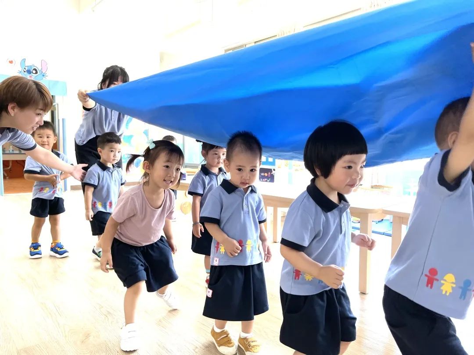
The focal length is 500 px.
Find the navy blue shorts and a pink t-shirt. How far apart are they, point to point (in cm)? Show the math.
Navy blue shorts: pixel (236, 293), depth ≈ 187.3 cm
Pink t-shirt: pixel (141, 217), depth ≈ 202.9 cm
Offset in the image plane ≈ 46.9 cm
Depth offset = 202.9 - 187.3 = 15.6 cm
Distance = sqrt(offset in the image plane^2 + depth offset^2) = sqrt(46.9^2 + 15.6^2) = 49.4 cm
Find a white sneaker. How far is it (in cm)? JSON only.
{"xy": [130, 338], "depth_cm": 197.9}
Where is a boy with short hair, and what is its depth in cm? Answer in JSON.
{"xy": [46, 193], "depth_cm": 309.4}
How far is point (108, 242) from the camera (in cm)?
199.2
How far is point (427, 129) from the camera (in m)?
1.665
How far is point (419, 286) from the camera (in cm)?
142.3
